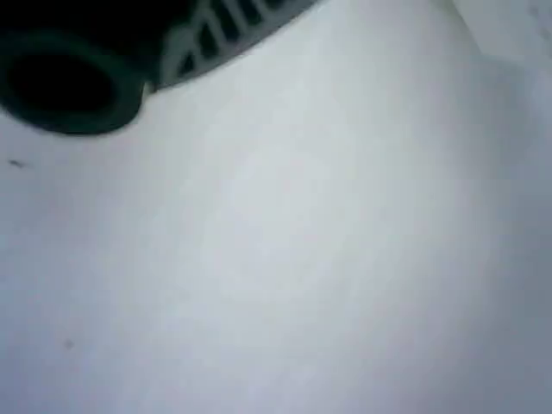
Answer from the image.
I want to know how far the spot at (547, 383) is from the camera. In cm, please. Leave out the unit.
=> 24
